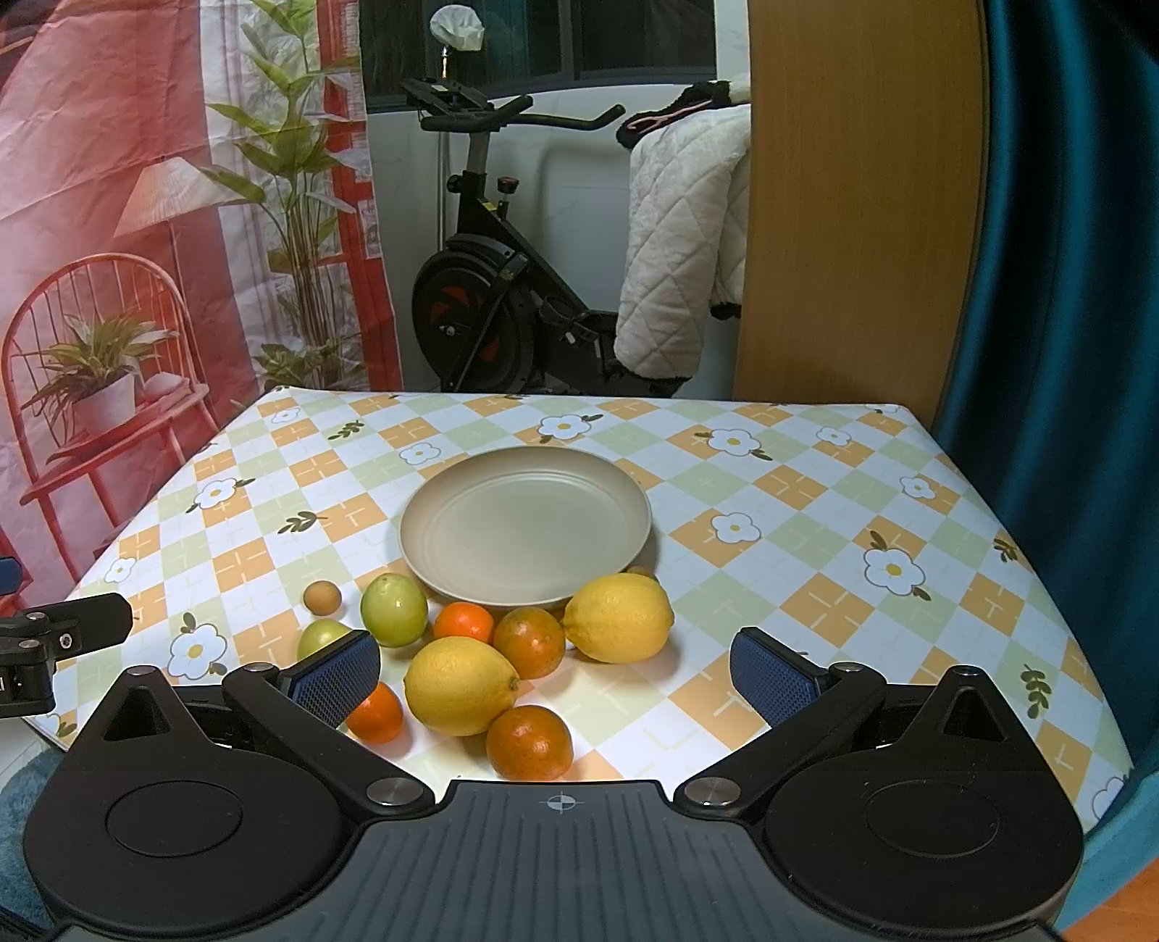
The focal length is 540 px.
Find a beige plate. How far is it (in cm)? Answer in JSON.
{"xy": [508, 527], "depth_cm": 43.8}
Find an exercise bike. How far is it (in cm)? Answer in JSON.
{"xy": [497, 315], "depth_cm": 135.6}
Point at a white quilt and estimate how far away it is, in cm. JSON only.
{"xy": [689, 168], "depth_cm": 74.1}
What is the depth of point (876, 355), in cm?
61.4
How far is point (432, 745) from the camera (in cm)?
28.9
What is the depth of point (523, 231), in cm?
150.9
